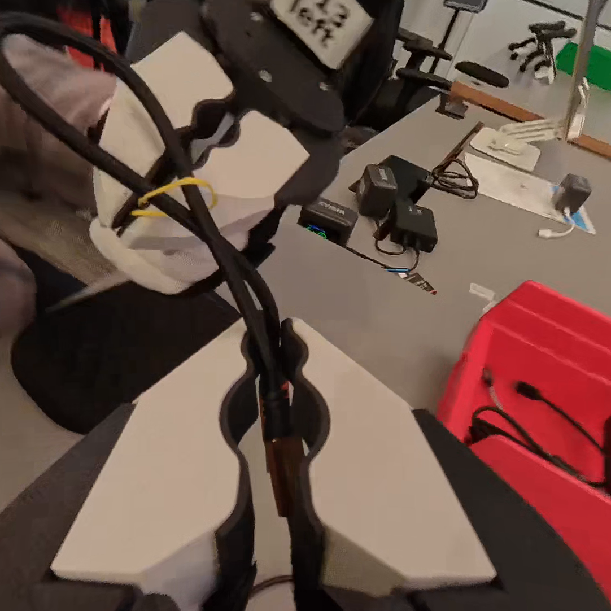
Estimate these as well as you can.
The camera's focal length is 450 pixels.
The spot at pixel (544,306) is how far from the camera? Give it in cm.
43.3 centimeters
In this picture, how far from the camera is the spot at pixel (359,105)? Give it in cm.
214.2 centimeters
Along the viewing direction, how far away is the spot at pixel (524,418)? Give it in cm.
43.8 centimeters
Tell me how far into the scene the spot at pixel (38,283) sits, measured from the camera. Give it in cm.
47.4 centimeters
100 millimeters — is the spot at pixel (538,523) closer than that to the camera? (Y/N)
Y
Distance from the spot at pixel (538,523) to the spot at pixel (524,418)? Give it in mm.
412 millimeters
